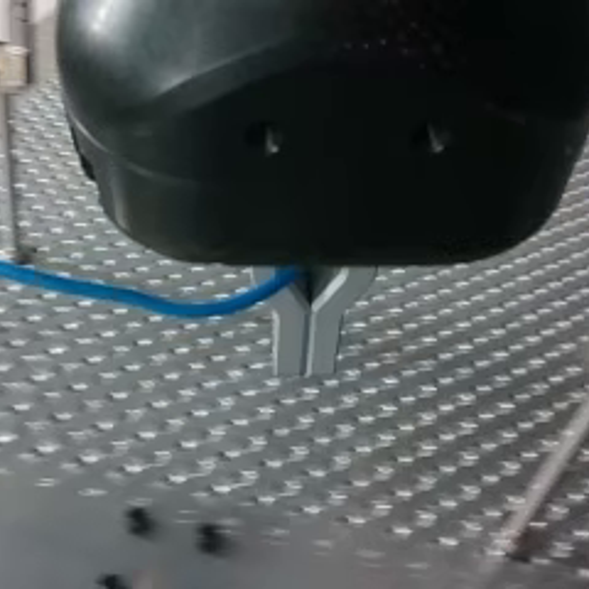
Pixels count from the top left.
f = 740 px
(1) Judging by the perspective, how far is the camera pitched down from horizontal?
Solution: ~38 deg
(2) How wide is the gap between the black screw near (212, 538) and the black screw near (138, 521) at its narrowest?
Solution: ~1.8 cm
